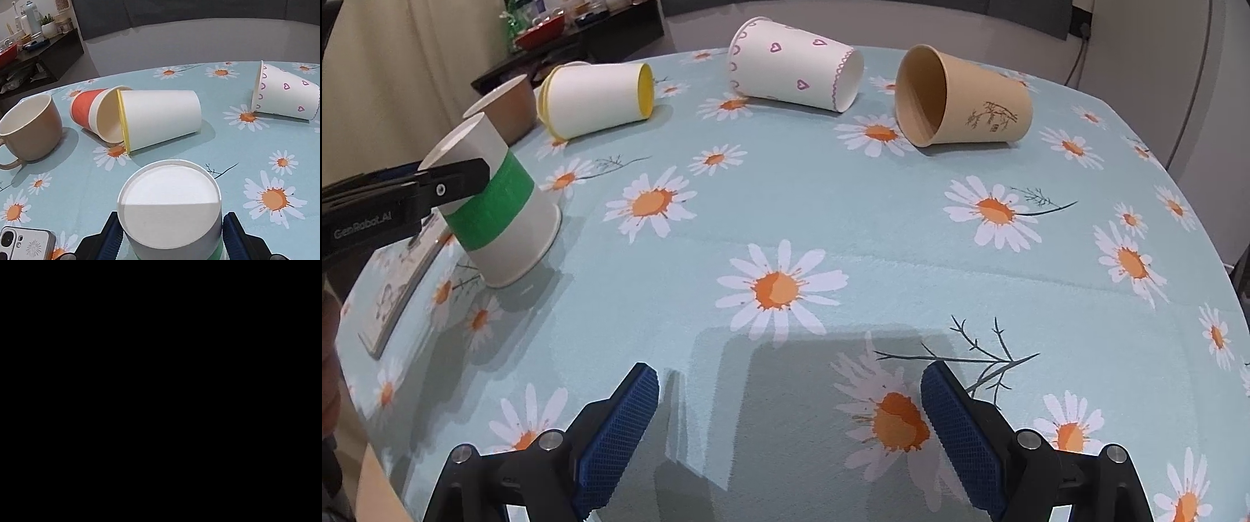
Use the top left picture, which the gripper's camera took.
Q1. Report the depth value at pixel (45, 146). (Unit: cm) Answer in a sentence.
A1. It's roughly 28.4 cm from the lens.

Q2. Would you say the phone seen at (26, 249) or the orange cup seen at (89, 110) is farther from the camera? Answer in a sentence.
A2. The orange cup is deeper.

Q3. For this image, is the camera closer to pixel (131, 65) or not, when compared with the tan mug seen at (31, 130)?
A3. No.

Q4. distance the heart-print cup seen at (286, 93) and the tan mug seen at (31, 130)
(Unit: cm) Tell me briefly.
A4. Straight line: 32.7 cm.

Q5. Is pixel (65, 98) farther from the camera than pixel (258, 99), or is it the other way around? Answer in a sentence.
A5. Pixel (65, 98) is the farther one.

Q6. Between the orange cup seen at (89, 110) and pixel (185, 193), what's the distance? (Unit: cm) Tell me briefly.
A6. Estimated: 19.5 cm.

